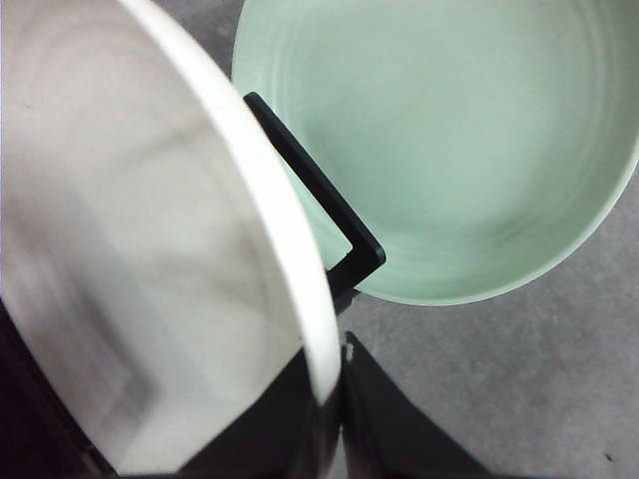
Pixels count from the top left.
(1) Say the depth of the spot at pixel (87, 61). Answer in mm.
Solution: The depth is 141 mm.
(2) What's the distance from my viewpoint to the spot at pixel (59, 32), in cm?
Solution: The depth is 14.0 cm.
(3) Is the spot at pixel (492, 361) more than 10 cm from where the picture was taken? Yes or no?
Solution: yes
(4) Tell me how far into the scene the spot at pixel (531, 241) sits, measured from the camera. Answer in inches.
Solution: The camera is 8.3 in from the spot at pixel (531, 241).
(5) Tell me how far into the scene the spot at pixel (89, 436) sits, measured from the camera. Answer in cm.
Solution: Roughly 19.6 cm from the viewpoint.
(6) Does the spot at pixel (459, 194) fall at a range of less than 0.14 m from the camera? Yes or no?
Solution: no
